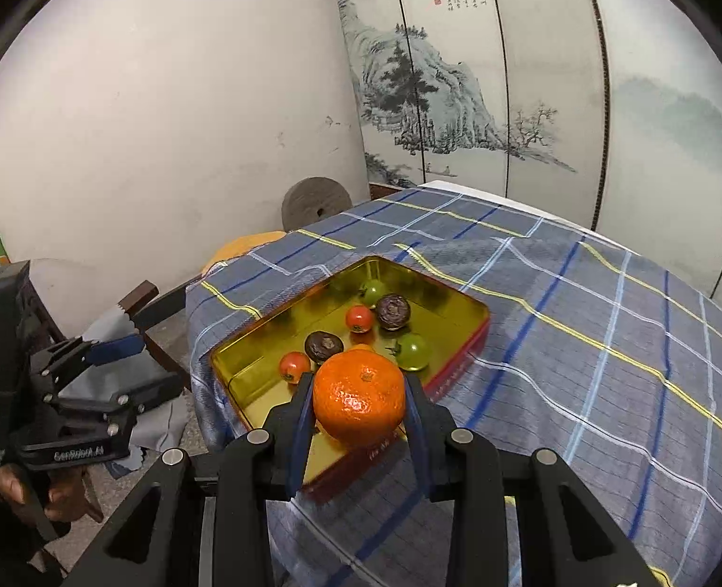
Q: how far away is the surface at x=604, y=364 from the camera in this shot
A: Roughly 23.1 centimeters.
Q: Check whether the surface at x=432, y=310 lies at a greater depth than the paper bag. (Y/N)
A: No paper bag visible.
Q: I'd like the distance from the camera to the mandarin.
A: Roughly 9.8 centimeters.
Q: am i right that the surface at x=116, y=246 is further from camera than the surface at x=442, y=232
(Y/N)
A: Y.
